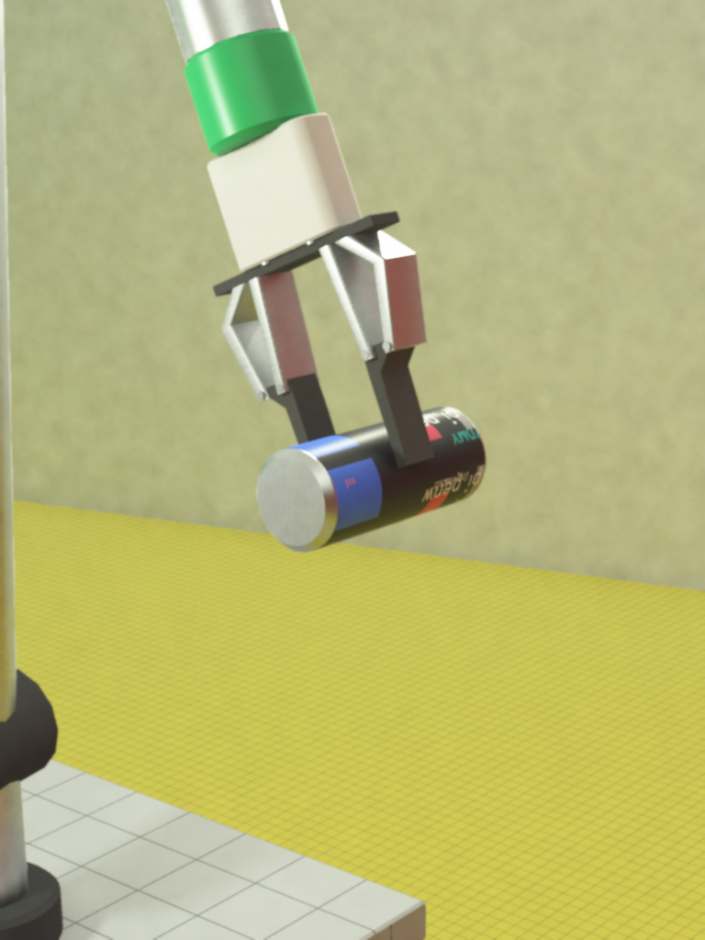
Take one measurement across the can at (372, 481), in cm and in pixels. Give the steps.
Real size ≈ 5.2 cm
Endpoints: (358, 429), (385, 526)
Size in the image = √((385 - 358)² + (526 - 429)²) = 101 px
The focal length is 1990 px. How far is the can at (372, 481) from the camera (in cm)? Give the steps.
Distance from the camera = focal length · real size / size in the image = 1990 · 5.2 / 101 = 102.5 cm
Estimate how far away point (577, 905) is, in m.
3.10
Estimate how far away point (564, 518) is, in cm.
457.0
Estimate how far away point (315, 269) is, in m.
4.68
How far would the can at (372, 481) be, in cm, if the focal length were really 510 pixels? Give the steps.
Distance from the camera = focal length · real size / size in the image = 510 · 5.2 / 101 = 26.3 cm
